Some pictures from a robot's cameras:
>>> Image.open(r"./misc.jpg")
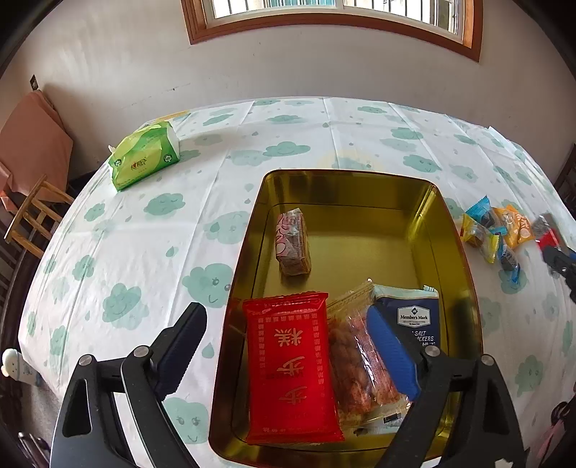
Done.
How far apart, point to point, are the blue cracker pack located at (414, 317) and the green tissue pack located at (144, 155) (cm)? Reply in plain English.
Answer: Around 42 centimeters.
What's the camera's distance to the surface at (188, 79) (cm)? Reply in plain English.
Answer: Roughly 90 centimeters from the viewpoint.
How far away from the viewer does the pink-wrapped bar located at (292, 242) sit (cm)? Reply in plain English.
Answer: 18 centimeters from the camera.
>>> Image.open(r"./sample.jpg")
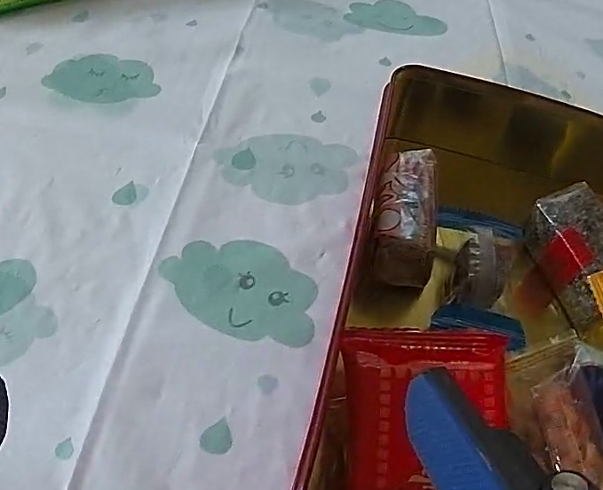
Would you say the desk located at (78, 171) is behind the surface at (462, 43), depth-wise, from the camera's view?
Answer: No
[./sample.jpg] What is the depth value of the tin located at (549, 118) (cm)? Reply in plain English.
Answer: Around 24 centimeters.
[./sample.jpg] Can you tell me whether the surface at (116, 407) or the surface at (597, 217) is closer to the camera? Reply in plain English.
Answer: That's the surface at (116, 407).
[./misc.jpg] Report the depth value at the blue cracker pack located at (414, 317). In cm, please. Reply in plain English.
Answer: About 15 centimeters.
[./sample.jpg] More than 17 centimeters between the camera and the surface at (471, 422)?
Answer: No
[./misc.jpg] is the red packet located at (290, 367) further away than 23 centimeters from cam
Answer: No
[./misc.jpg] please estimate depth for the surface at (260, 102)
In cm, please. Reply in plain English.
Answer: It's about 46 centimeters away.
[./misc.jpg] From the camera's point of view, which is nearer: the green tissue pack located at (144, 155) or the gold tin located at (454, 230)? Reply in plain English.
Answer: the gold tin
